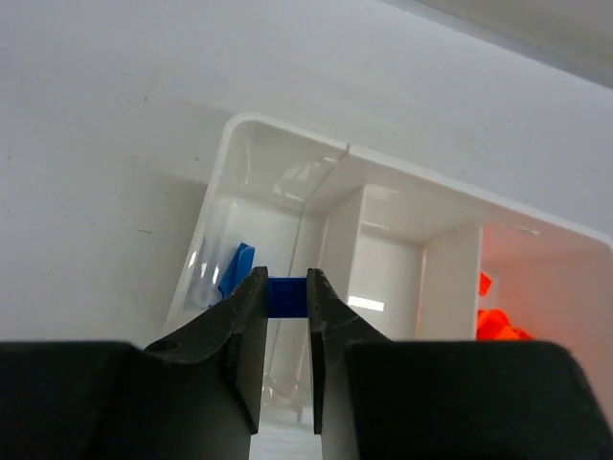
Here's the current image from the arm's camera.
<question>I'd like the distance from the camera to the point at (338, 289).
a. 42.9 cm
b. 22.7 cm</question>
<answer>b.</answer>
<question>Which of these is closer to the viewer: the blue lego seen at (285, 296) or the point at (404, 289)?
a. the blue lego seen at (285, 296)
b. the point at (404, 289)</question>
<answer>a.</answer>
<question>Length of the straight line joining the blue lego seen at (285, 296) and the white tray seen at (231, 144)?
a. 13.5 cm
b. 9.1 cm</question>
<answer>b.</answer>
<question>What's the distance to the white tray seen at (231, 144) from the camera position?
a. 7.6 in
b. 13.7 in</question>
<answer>a.</answer>
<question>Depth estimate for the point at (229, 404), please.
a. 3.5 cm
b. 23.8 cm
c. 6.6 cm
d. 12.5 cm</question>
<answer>c.</answer>
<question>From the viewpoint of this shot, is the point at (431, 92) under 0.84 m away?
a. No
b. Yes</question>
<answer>b.</answer>
